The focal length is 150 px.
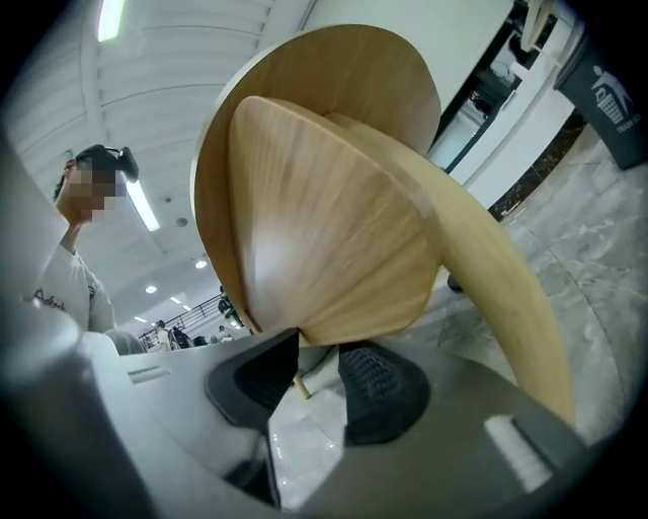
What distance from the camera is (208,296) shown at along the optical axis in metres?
6.53

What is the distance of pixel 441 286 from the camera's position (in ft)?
2.05

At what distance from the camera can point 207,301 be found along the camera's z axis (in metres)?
6.59

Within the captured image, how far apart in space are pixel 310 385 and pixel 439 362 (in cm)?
67.2

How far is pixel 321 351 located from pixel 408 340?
62.5 cm

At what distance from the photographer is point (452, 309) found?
426mm

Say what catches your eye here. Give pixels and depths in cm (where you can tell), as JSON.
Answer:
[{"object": "railing", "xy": [204, 307], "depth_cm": 645.7}, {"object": "high white ceiling", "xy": [204, 71]}]

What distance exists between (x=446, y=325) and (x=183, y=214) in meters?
3.37

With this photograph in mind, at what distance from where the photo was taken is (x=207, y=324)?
228.05 inches

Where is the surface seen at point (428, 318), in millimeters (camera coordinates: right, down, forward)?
(422, 258, 503)

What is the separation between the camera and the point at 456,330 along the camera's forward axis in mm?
332

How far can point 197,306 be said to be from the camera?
6.35 metres

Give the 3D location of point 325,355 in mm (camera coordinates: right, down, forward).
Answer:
(29, 701, 938)

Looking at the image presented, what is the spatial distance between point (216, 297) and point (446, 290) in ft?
29.53

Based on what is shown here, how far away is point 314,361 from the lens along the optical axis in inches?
33.52
